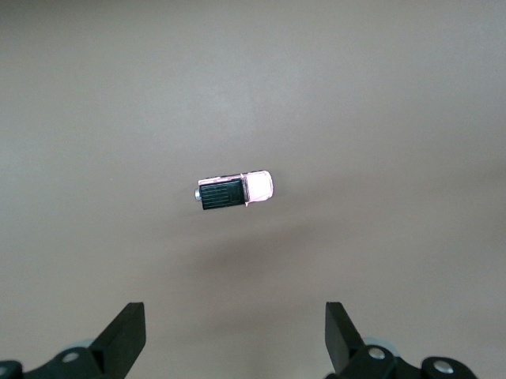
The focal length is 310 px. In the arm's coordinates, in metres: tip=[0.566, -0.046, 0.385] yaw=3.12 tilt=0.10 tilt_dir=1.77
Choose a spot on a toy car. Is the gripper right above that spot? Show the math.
Toy car: pixel (250, 187)
Where the gripper would land: (244, 191)
Gap right in the picture ≈ 0.010 m
Gap up in the picture ≈ 0.004 m
Picture right, in the arm's axes = (cos(yaw), sin(yaw)) = (cos(3.12), sin(3.12)) = (-1.000, 0.022)
Picture up, in the arm's axes = (-sin(yaw), cos(yaw)) = (-0.022, -1.000)
Move = gap right × picture right + gap up × picture up = 0.010 × (-1.000, 0.022) + 0.004 × (-0.022, -1.000) = (-0.010, -0.004) m
Goal = tip + move = (0.566, -0.046) + (-0.010, -0.004) = (0.556, -0.050) m
Distance to move = √((-0.010)² + (-0.004)²) = 0.011 m
Lined up (within 0.02 m)? 0.011 < 0.02, so yes
